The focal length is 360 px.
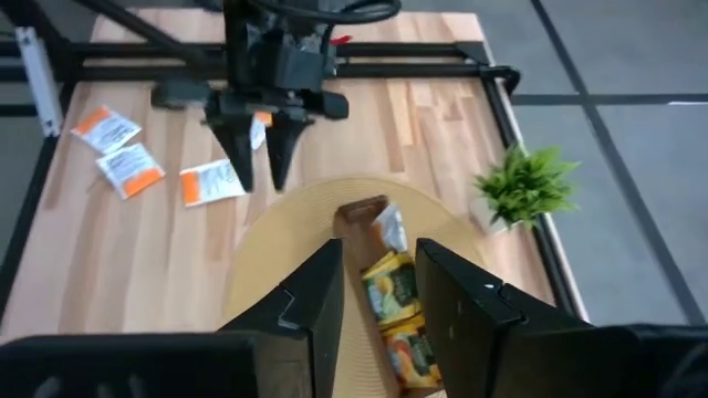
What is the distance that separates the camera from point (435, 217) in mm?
555

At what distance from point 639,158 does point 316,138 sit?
6.133ft

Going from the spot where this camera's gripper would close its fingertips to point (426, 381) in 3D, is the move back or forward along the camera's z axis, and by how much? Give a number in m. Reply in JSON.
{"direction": "forward", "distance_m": 0.274}

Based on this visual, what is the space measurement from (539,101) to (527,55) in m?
0.324

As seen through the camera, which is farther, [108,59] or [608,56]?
[608,56]

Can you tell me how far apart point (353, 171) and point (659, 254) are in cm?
164.6

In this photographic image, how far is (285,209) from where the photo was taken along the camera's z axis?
1.764 feet

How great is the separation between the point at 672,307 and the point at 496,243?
1.426 m

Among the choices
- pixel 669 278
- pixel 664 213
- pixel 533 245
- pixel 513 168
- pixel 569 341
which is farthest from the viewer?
pixel 664 213

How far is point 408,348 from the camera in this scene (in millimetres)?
399

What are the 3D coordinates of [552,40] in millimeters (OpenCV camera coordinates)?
(1165, -904, 2076)

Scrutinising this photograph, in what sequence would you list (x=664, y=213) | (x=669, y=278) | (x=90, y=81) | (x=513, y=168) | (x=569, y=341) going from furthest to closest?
(x=664, y=213)
(x=669, y=278)
(x=90, y=81)
(x=513, y=168)
(x=569, y=341)

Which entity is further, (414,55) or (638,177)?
(638,177)

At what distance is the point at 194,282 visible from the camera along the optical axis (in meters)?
0.478

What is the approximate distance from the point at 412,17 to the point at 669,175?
5.665 ft

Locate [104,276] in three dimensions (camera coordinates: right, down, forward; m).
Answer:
(-0.328, 0.108, 0.471)

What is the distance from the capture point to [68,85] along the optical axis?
0.587 m

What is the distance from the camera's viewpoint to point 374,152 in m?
0.599

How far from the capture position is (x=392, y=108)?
644 millimetres

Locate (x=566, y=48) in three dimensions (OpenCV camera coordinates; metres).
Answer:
(1.239, -0.852, 2.058)

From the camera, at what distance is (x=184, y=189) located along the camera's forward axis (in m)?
0.536

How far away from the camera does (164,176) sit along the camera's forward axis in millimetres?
543

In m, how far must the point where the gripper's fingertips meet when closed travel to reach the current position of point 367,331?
0.392

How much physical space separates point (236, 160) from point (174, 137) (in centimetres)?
30.6

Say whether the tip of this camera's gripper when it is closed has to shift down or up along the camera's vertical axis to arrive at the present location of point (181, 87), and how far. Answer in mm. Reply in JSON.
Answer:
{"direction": "up", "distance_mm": 103}

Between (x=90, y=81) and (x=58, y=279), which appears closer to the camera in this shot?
(x=58, y=279)

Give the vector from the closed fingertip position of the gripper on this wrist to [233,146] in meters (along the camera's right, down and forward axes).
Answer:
(-0.119, -0.063, 0.220)
